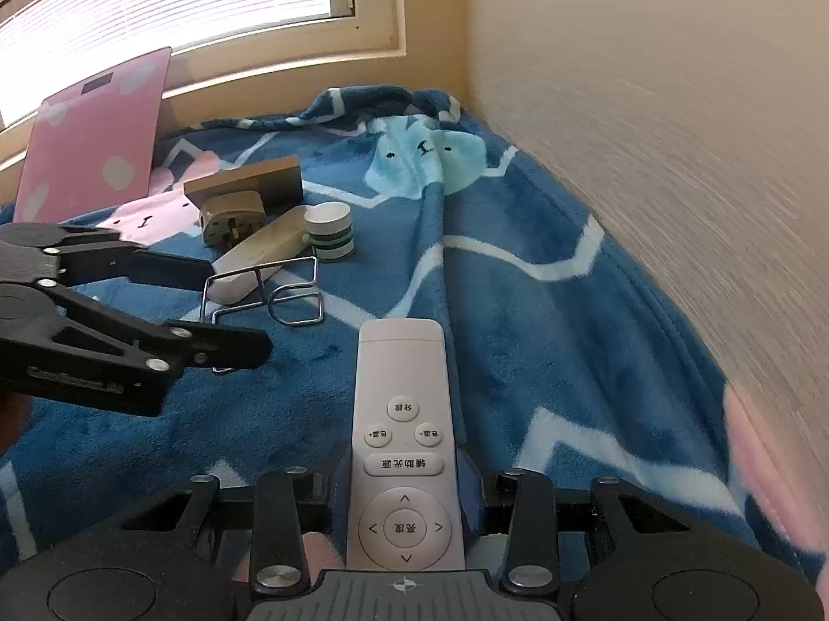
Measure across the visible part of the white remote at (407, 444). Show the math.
Actual size ≈ 3.3 cm
Edges: (352, 444), (454, 444)
Size in the image = 454 - 352 = 102 px
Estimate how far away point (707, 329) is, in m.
0.168
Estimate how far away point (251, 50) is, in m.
0.477
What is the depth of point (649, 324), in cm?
18.7
